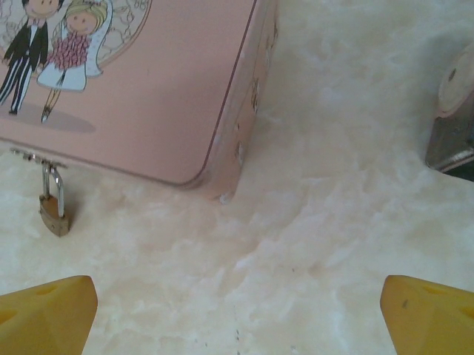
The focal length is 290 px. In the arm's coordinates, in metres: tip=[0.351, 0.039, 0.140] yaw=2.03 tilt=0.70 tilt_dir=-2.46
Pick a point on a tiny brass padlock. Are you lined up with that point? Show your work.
Tiny brass padlock: at (54, 215)
Going straight down, the gripper lands at: (269, 266)
Offset right in the image ≈ -0.167 m
Offset up in the image ≈ 0.039 m
Image right, in the arm's axes = (cos(yaw), sin(yaw)) = (cos(2.03), sin(2.03)) = (-0.443, 0.896)
Image up, in the arm's axes = (-sin(yaw), cos(yaw)) = (-0.896, -0.443)
Move = offset right × image right + offset up × image up = -0.167 × (-0.443, 0.896) + 0.039 × (-0.896, -0.443) = (0.039, -0.167) m
Target = tip + move = (0.351, 0.039) + (0.039, -0.167) = (0.390, -0.128) m
Distance to move = √(0.039² + (-0.167)²) = 0.171 m
Lined up (within 0.02 m)? 0.171 ≥ 0.02, so no
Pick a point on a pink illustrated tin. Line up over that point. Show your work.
Pink illustrated tin: at (148, 81)
Going straight down, the gripper lands at: (269, 266)
Offset right in the image ≈ -0.060 m
Offset up in the image ≈ 0.108 m
Image right, in the arm's axes = (cos(yaw), sin(yaw)) = (cos(2.03), sin(2.03)) = (-0.443, 0.896)
Image up, in the arm's axes = (-sin(yaw), cos(yaw)) = (-0.896, -0.443)
Move = offset right × image right + offset up × image up = -0.060 × (-0.443, 0.896) + 0.108 × (-0.896, -0.443) = (-0.070, -0.102) m
Target = tip + move = (0.351, 0.039) + (-0.070, -0.102) = (0.281, -0.063) m
Distance to move = √((-0.070)² + (-0.102)²) = 0.124 m
Lined up before moving (within 0.02 m)? 0.124 ≥ 0.02, so no
